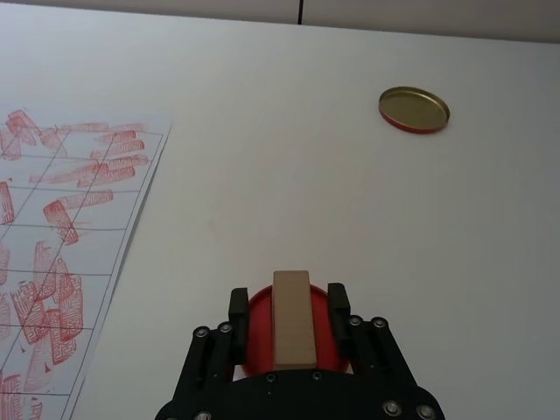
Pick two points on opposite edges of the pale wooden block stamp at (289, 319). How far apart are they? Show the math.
Physical size ≈ 1.6 cm
Edges: (273, 320), (312, 319)
Size in pixels = √((312 - 273)² + (320 - 319)²) = 39 px
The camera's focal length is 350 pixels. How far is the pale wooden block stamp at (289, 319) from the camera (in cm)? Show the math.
Distance = focal length · physical size / size in pixels = 350 · 1.6 / 39 = 14.4 cm
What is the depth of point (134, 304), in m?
0.22
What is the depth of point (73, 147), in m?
0.29
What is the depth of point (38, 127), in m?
0.30
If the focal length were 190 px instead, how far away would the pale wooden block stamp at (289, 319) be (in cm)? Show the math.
Distance = focal length · physical size / size in pixels = 190 · 1.6 / 39 = 7.8 cm
